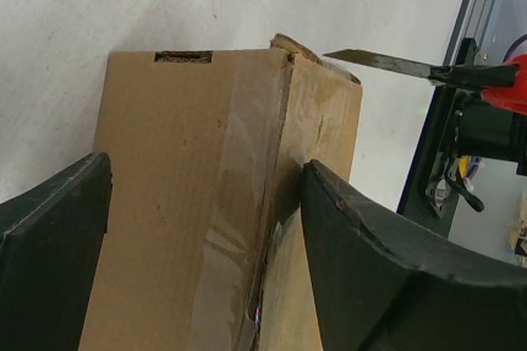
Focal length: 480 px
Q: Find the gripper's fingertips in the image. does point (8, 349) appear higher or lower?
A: lower
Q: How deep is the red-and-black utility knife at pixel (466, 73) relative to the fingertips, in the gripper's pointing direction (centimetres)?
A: 1.2
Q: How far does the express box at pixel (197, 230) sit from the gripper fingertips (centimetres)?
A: 1.9
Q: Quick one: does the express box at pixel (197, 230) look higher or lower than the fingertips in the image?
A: lower
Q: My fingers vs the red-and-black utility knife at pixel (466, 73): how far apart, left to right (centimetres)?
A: 7.3 right
